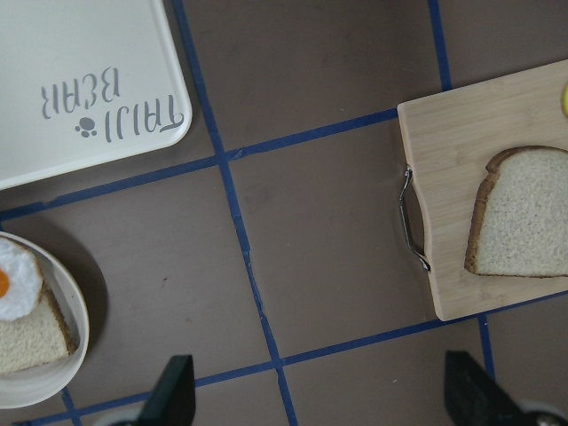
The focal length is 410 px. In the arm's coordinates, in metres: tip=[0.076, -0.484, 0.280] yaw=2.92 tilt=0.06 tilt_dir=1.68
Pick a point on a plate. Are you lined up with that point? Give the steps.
Plate: pixel (24, 388)
Where the gripper would land: (293, 230)
Error right in the image ≈ -0.299 m
Error up in the image ≈ -0.172 m
Image right, in the arm's axes = (cos(yaw), sin(yaw)) = (cos(2.92), sin(2.92)) = (-0.976, 0.220)
Image up, in the arm's axes = (-sin(yaw), cos(yaw)) = (-0.220, -0.976)
Move = error right × image right + error up × image up = -0.299 × (-0.976, 0.220) + (-0.172) × (-0.220, -0.976) = (0.330, 0.102) m
Target = tip + move = (0.076, -0.484) + (0.330, 0.102) = (0.406, -0.382) m
Length of the move = √(0.330² + 0.102²) = 0.345 m
Lined up (within 0.02 m)? 0.345 ≥ 0.02, so no
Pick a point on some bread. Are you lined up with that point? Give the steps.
Bread: pixel (519, 219)
Where the gripper would land: (293, 230)
Error right in the image ≈ 0.233 m
Error up in the image ≈ 0.009 m
Image right, in the arm's axes = (cos(yaw), sin(yaw)) = (cos(2.92), sin(2.92)) = (-0.976, 0.220)
Image up, in the arm's axes = (-sin(yaw), cos(yaw)) = (-0.220, -0.976)
Move = error right × image right + error up × image up = 0.233 × (-0.976, 0.220) + 0.009 × (-0.220, -0.976) = (-0.229, 0.042) m
Target = tip + move = (0.076, -0.484) + (-0.229, 0.042) = (-0.153, -0.442) m
Length of the move = √((-0.229)² + 0.042²) = 0.233 m
Lined up (within 0.02 m)? 0.233 ≥ 0.02, so no
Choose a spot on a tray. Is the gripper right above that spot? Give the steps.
Tray: pixel (95, 92)
Where the gripper would land: (293, 230)
Error right in the image ≈ -0.191 m
Error up in the image ≈ 0.142 m
Image right, in the arm's axes = (cos(yaw), sin(yaw)) = (cos(2.92), sin(2.92)) = (-0.976, 0.220)
Image up, in the arm's axes = (-sin(yaw), cos(yaw)) = (-0.220, -0.976)
Move = error right × image right + error up × image up = -0.191 × (-0.976, 0.220) + 0.142 × (-0.220, -0.976) = (0.155, -0.181) m
Target = tip + move = (0.076, -0.484) + (0.155, -0.181) = (0.231, -0.665) m
Length of the move = √(0.155² + (-0.181)²) = 0.238 m
Lined up (within 0.02 m)? 0.238 ≥ 0.02, so no
